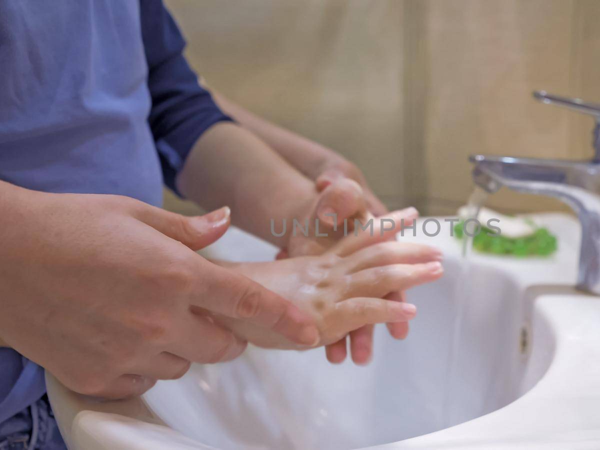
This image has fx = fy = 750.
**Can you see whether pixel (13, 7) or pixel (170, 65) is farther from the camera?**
pixel (170, 65)

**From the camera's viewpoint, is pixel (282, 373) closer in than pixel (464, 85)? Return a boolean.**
true

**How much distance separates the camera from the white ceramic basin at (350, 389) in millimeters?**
507 millimeters

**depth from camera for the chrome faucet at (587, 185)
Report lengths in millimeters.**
451 millimeters

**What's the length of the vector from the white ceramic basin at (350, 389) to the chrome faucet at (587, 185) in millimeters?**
207 millimeters

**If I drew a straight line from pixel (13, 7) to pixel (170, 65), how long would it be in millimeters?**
156 millimeters

